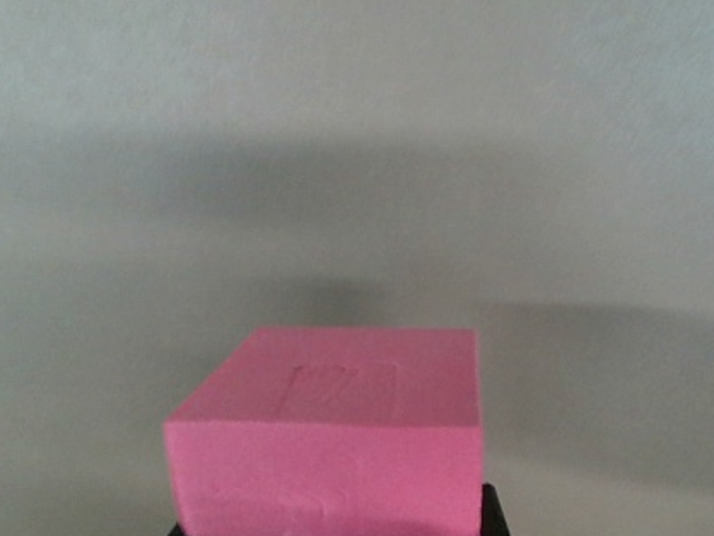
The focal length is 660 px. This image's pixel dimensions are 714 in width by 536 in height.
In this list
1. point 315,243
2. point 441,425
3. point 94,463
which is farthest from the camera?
point 94,463

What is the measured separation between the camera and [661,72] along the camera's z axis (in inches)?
8.70

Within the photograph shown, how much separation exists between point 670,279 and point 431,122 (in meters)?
0.10

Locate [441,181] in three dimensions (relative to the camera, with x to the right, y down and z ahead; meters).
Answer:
(0.032, -0.033, 0.249)

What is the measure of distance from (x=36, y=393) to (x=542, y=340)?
23.5 cm

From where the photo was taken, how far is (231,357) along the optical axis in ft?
0.51

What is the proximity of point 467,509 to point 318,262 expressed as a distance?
0.16 m

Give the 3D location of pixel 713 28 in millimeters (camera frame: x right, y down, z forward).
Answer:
(119, -80, 214)

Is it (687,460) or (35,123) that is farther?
(35,123)

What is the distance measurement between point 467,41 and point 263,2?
0.08 metres

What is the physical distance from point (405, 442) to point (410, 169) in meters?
0.15

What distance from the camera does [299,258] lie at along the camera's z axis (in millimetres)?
270

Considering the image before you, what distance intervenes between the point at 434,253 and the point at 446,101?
0.06 m

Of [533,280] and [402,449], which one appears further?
[533,280]

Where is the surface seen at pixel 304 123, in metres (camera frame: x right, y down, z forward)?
(-0.020, -0.056, 0.258)

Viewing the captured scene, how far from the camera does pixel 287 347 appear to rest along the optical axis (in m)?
0.16

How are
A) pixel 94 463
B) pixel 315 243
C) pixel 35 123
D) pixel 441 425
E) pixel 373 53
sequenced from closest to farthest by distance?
1. pixel 441 425
2. pixel 373 53
3. pixel 315 243
4. pixel 35 123
5. pixel 94 463

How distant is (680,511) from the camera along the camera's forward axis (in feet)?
0.82

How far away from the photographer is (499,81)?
0.773 feet

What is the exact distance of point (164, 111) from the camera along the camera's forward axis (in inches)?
10.71

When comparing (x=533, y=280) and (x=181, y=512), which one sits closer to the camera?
(x=181, y=512)

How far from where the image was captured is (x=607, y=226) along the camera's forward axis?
23.6 centimetres

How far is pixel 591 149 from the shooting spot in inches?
9.14
